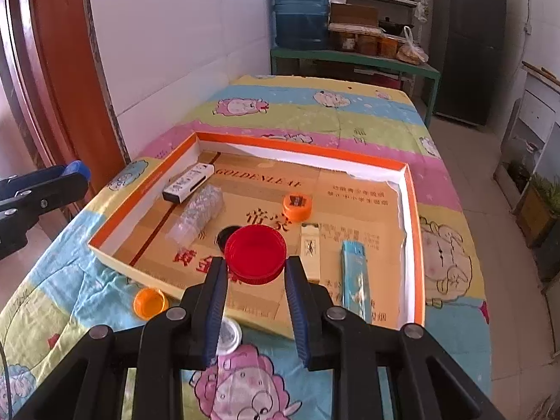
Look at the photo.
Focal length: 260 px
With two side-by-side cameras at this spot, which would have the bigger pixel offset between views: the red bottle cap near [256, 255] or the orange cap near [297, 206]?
the red bottle cap
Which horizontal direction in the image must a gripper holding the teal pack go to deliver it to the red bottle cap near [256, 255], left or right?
left
